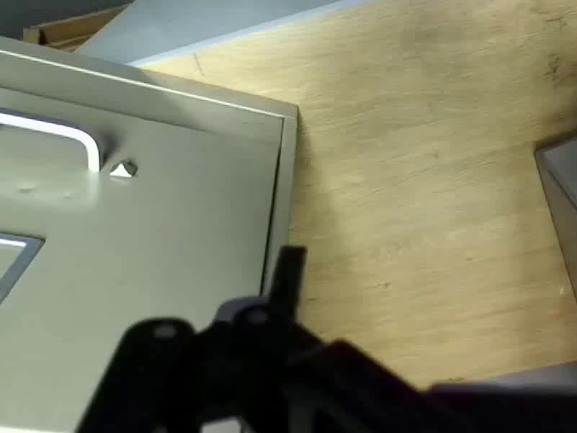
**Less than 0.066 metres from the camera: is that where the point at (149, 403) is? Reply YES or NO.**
NO

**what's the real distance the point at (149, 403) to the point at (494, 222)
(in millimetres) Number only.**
717

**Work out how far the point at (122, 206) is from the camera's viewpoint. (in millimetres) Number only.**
401

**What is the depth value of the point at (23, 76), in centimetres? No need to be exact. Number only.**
54

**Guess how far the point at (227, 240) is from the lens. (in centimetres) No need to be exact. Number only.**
39

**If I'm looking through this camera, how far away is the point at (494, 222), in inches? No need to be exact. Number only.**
29

